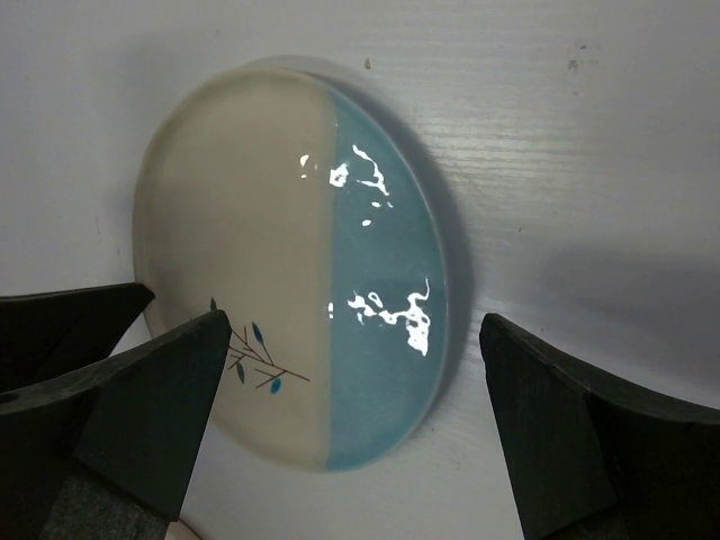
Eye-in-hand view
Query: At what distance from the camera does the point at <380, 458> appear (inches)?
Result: Approximately 8.3 in.
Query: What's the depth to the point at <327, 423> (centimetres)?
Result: Looks like 22.7 cm.
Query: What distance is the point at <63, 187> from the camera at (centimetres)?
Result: Looks like 30.9 cm.
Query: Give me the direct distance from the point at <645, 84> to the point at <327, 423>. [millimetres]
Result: approx 196 mm
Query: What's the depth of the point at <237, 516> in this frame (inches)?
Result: The camera is 11.3 in from the point at <237, 516>.
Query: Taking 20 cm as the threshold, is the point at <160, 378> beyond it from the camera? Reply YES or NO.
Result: NO.
